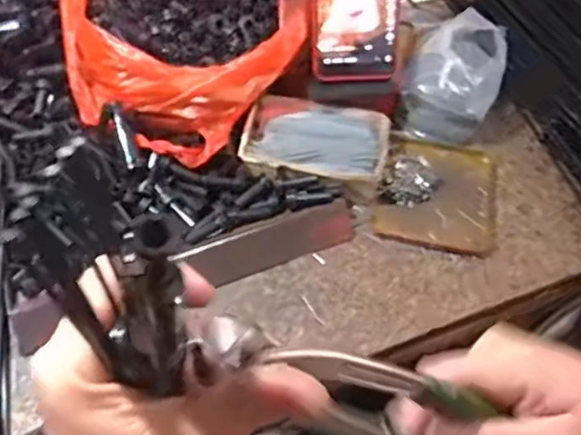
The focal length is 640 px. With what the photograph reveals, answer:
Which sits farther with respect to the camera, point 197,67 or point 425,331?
point 197,67

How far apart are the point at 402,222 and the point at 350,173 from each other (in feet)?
0.207

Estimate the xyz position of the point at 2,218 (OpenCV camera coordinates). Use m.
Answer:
(-0.239, 0.001, 0.521)

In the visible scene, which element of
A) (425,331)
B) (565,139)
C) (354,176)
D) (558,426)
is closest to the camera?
(558,426)

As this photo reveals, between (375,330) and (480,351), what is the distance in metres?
0.230

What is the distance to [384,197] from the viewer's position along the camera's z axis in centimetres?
58.9

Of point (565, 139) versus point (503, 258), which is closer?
point (503, 258)

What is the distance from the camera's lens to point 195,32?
60.4cm

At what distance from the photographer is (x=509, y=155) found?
25.16 inches

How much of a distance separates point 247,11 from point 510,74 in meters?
0.275

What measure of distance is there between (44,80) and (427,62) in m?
0.358

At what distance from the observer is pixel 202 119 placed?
1.849 feet

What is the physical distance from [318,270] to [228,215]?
91 mm

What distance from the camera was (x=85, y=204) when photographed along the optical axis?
54.4cm

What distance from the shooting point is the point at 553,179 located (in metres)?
0.616

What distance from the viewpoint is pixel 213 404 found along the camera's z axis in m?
0.202

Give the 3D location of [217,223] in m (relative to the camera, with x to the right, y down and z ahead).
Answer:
(-0.063, 0.005, 0.552)

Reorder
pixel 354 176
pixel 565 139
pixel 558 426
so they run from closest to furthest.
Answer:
1. pixel 558 426
2. pixel 354 176
3. pixel 565 139

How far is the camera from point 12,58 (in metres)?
0.594

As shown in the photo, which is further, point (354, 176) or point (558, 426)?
point (354, 176)

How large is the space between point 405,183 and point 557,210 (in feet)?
0.449

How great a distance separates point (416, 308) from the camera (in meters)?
0.526

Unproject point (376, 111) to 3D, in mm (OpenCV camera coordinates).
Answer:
(80, -99, 612)
